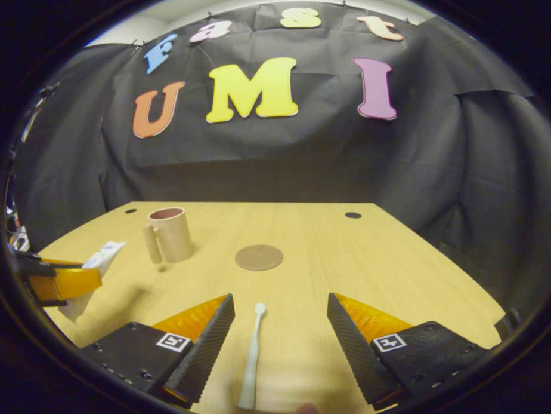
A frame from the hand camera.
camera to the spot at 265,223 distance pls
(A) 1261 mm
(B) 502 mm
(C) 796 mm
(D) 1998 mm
B

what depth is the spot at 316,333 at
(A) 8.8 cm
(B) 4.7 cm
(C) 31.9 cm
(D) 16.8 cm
D

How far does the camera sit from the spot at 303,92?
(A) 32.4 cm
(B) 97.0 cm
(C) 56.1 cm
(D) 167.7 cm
C

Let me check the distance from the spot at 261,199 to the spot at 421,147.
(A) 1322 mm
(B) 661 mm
B

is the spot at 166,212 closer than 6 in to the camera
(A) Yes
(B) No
B

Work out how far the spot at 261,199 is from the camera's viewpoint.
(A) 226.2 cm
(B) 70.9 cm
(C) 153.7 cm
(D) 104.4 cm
B

